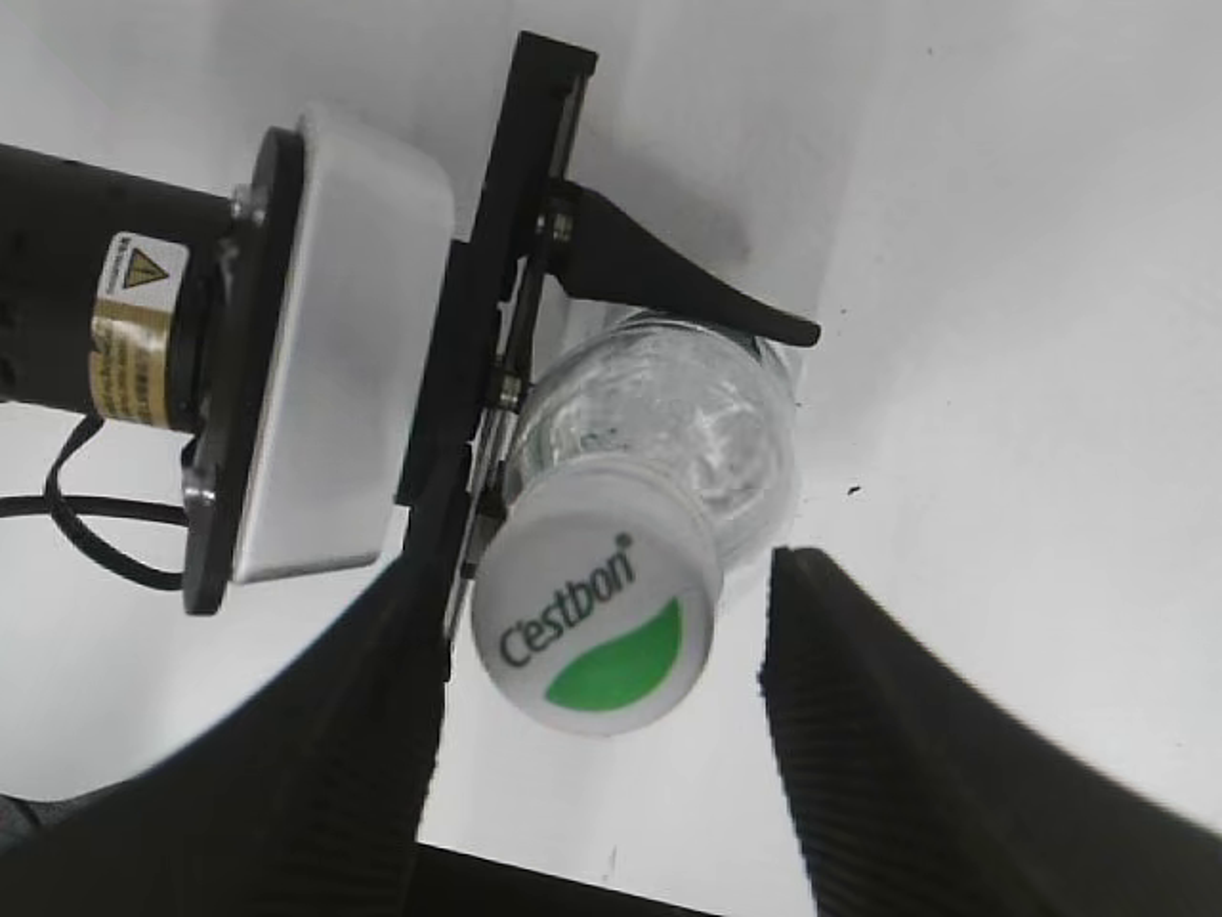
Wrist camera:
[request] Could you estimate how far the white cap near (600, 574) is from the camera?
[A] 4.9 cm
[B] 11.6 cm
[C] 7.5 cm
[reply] B
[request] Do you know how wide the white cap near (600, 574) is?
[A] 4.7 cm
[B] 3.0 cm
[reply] B
